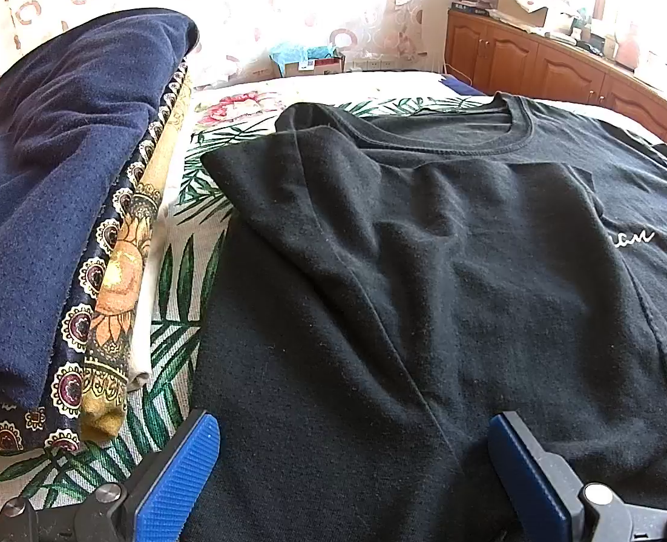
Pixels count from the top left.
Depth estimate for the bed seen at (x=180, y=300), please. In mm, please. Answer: 156
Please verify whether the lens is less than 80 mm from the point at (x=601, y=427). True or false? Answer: false
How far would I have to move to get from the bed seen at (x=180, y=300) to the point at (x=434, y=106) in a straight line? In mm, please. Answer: 255
